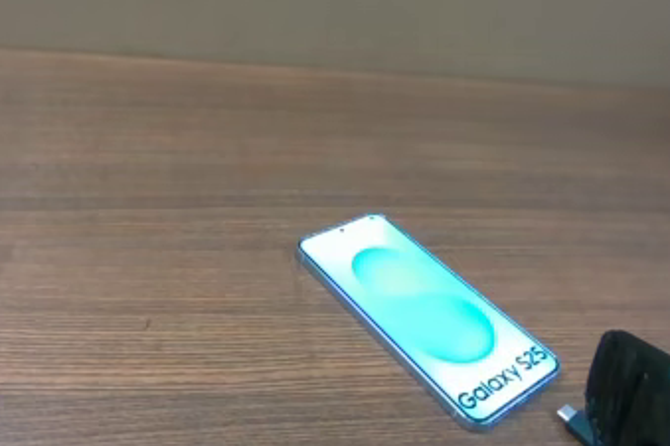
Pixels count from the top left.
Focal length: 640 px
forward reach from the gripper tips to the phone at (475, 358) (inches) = 7
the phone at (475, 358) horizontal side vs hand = right
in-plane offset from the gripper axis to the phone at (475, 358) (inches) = 4 right and 7 down
